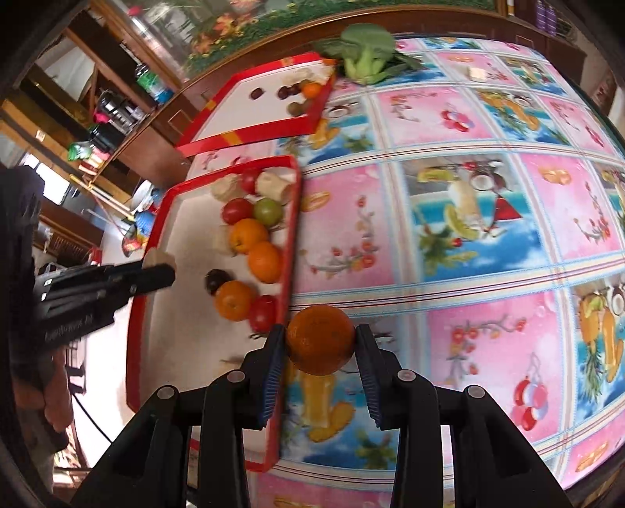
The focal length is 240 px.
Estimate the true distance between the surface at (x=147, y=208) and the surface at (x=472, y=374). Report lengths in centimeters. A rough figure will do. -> The distance is about 187 cm.
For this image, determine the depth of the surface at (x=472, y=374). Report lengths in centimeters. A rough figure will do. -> I'd say 14 cm.
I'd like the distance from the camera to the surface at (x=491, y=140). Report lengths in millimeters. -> I'd estimate 189 mm.
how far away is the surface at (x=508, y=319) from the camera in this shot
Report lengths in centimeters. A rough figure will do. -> 14 cm, roughly.
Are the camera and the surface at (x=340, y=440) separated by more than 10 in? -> nope
